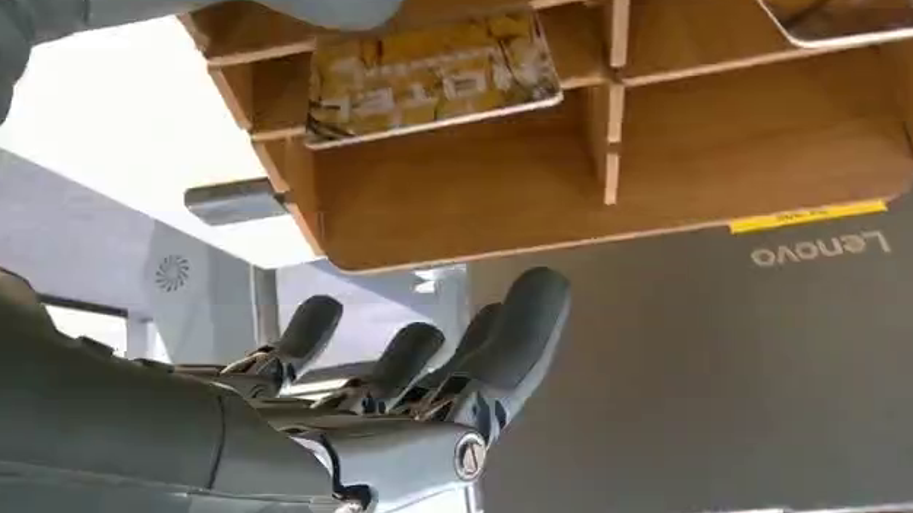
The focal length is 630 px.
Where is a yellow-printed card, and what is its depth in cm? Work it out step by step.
Position in the image: (428, 76)
Endpoints: (309, 96), (550, 57)
Size in the image = √((550 − 309)² + (96 − 57)²) = 244 px
Actual size ≈ 5.4 cm
Distance from the camera = focal length × actual size / size in the image = 630 × 5.4 / 244 = 13.9 cm
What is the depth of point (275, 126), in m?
0.175
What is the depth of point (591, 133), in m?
0.207
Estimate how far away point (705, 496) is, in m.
0.269
